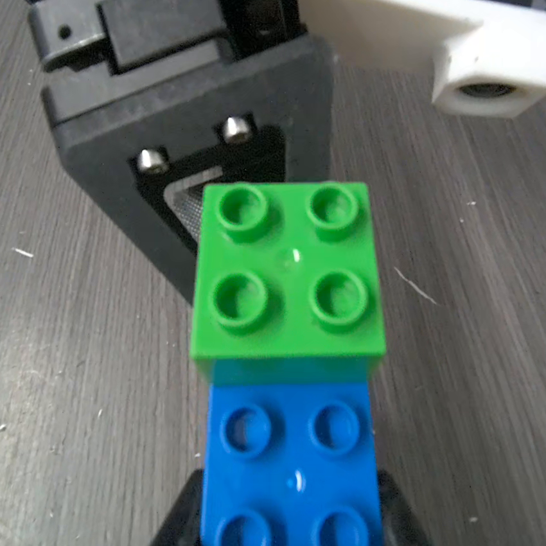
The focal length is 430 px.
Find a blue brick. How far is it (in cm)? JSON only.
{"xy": [293, 503], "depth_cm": 7.6}
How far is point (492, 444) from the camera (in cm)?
15.9
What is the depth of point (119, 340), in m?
0.17
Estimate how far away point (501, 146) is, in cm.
23.4
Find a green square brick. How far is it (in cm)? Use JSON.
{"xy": [288, 286], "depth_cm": 7.9}
